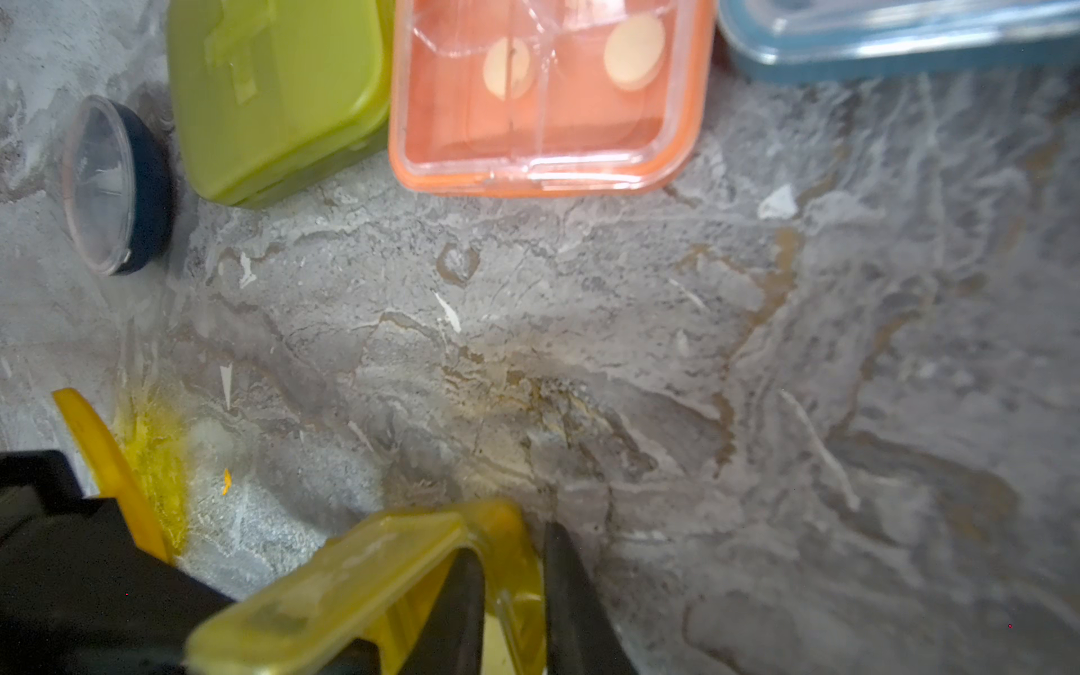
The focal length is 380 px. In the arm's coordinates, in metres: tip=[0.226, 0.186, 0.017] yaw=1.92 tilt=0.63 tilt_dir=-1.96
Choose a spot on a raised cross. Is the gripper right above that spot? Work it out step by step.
Raised cross: at (240, 46)
Spot straight below the gripper: (522, 546)
Error right in the image ≈ -0.085 m
Error up in the image ≈ 0.129 m
Image right, in the arm's axes = (cos(yaw), sin(yaw)) = (cos(1.92), sin(1.92)) = (-0.342, 0.940)
Image up, in the arm's axes = (-sin(yaw), cos(yaw)) = (-0.940, -0.342)
Move = error right * image right + error up * image up = -0.085 * (-0.342, 0.940) + 0.129 * (-0.940, -0.342) = (-0.092, -0.124) m
New position = tip + move = (0.226, 0.186) + (-0.092, -0.124) = (0.134, 0.062) m
Distance to move = sqrt((-0.092)^2 + (-0.124)^2) = 0.154 m
Lined up (within 0.02 m)? 0.154 >= 0.02, so no
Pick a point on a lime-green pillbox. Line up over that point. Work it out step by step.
Lime-green pillbox: at (279, 88)
Spot straight below the gripper: (522, 546)
Error right in the image ≈ -0.069 m
Error up in the image ≈ 0.115 m
Image right, in the arm's axes = (cos(yaw), sin(yaw)) = (cos(1.92), sin(1.92)) = (-0.342, 0.940)
Image up, in the arm's axes = (-sin(yaw), cos(yaw)) = (-0.940, -0.342)
Move = error right * image right + error up * image up = -0.069 * (-0.342, 0.940) + 0.115 * (-0.940, -0.342) = (-0.085, -0.104) m
New position = tip + move = (0.226, 0.186) + (-0.085, -0.104) = (0.141, 0.082) m
Distance to move = sqrt((-0.085)^2 + (-0.104)^2) = 0.134 m
Lined up before the move (within 0.02 m)? 0.134 >= 0.02, so no
